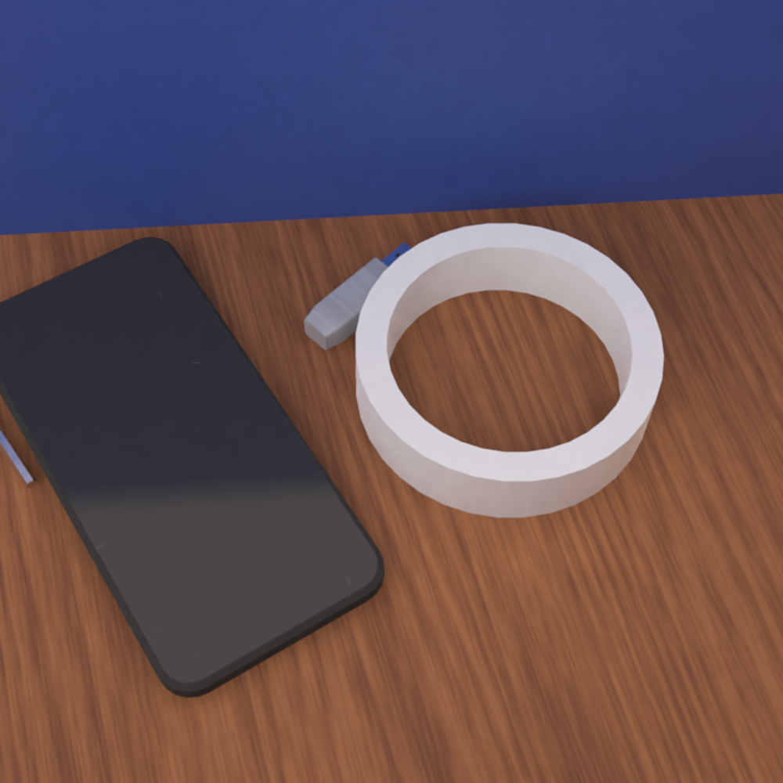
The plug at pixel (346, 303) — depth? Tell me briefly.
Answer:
The camera is 44.2 centimetres from the plug at pixel (346, 303).
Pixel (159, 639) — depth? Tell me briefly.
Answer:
It's 38.4 centimetres away.
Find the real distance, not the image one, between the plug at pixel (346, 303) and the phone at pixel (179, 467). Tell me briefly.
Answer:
That's roughly 7.8 centimetres.
